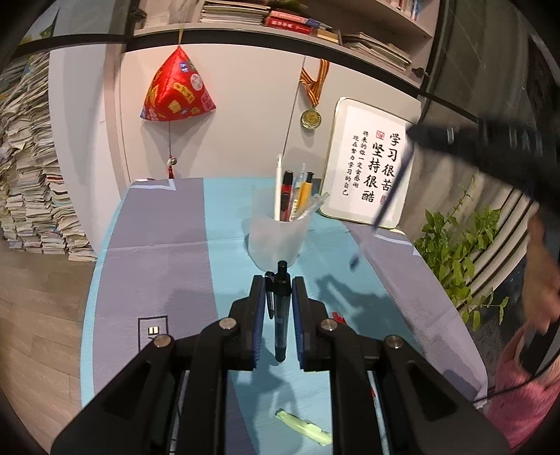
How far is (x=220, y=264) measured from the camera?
28.7 centimetres

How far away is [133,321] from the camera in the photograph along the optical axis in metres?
0.19

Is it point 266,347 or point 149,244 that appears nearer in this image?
point 266,347

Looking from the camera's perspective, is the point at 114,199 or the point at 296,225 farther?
the point at 114,199

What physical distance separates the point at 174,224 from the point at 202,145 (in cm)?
36.1

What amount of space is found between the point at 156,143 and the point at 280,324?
0.63 metres

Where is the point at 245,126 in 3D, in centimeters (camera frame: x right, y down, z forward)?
(-10.6, -30.1, 57.6)

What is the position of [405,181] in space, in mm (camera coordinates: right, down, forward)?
(263, -99, 392)

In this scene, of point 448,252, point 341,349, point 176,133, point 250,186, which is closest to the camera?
point 341,349

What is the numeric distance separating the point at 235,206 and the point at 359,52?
2.414ft

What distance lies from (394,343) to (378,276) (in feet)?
0.95

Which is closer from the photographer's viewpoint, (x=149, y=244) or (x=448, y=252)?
(x=149, y=244)

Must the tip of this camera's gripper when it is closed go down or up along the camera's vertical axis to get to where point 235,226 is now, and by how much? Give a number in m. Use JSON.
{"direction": "up", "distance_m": 0.038}

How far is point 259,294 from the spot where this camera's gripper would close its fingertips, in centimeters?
2.9

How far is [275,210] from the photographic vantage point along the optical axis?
0.28 metres

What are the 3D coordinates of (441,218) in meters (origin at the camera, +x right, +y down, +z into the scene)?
(0.508, -0.030, 0.543)

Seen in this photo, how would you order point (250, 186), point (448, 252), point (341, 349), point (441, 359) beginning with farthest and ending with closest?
1. point (448, 252)
2. point (250, 186)
3. point (441, 359)
4. point (341, 349)

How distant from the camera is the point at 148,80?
0.39 m

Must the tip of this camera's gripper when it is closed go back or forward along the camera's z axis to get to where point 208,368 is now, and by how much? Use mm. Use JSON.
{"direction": "back", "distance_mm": 78}

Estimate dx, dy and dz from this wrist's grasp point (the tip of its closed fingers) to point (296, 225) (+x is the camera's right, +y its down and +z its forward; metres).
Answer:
(0.018, -0.038, 0.114)

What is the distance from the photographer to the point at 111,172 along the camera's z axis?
476 mm

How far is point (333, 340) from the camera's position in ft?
0.23

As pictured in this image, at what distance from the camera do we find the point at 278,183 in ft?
0.90

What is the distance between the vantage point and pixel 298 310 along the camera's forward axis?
9.0 cm

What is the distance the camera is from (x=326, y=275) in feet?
1.01

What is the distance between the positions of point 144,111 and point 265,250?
499mm

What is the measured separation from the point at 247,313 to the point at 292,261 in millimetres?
222
